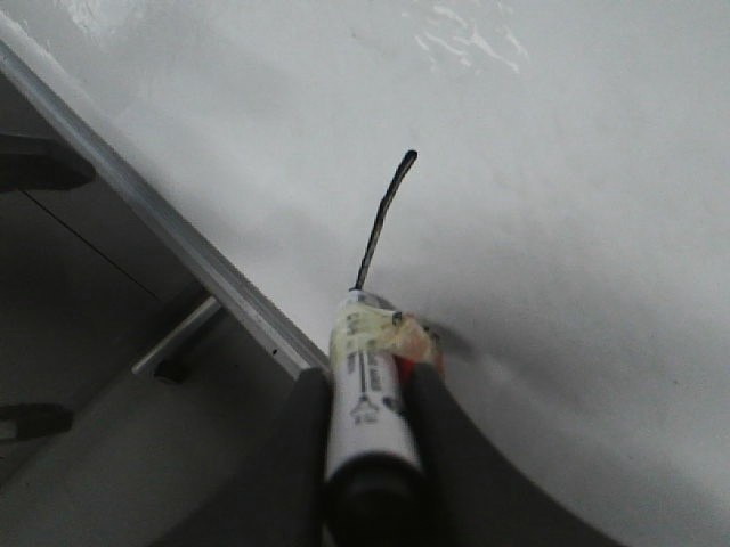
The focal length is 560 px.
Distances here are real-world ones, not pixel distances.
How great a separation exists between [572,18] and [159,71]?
18.9cm

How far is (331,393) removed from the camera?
0.339ft

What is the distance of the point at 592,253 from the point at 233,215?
15.3cm

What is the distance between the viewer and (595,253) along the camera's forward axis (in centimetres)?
14.4

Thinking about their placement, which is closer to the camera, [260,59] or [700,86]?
[700,86]

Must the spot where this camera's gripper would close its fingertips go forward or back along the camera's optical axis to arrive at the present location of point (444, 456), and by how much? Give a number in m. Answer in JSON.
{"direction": "back", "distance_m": 0.037}

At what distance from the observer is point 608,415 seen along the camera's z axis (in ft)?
0.496

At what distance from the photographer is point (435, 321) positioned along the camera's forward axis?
183mm

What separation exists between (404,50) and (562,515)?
0.458ft

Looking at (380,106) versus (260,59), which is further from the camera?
(260,59)

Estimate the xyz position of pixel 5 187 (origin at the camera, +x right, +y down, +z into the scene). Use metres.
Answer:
(-0.096, -0.019, 0.148)

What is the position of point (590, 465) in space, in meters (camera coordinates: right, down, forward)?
(0.062, 0.057, 0.158)

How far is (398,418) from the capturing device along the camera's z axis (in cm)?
9.2

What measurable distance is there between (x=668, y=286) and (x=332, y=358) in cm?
8.2

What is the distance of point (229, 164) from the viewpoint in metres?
0.235

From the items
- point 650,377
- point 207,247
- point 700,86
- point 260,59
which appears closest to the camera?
point 700,86

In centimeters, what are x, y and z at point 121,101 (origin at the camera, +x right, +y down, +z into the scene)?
(-12.5, -8.1, 28.5)

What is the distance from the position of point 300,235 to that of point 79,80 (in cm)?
18.7

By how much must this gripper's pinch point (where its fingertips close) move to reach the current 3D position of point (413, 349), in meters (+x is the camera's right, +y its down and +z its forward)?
(0.009, -0.013, 0.004)

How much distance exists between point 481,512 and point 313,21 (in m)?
0.168

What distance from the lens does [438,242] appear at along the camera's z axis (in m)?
0.175

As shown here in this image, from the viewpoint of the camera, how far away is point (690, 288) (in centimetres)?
13.2

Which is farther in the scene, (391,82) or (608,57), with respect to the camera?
(391,82)

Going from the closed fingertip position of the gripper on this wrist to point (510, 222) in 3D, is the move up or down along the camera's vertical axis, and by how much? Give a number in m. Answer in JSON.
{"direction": "up", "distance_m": 0.043}

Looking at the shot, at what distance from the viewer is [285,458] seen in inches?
3.14

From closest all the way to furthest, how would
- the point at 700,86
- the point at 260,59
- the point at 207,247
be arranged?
1. the point at 700,86
2. the point at 260,59
3. the point at 207,247

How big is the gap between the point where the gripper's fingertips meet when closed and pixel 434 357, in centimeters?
1.9
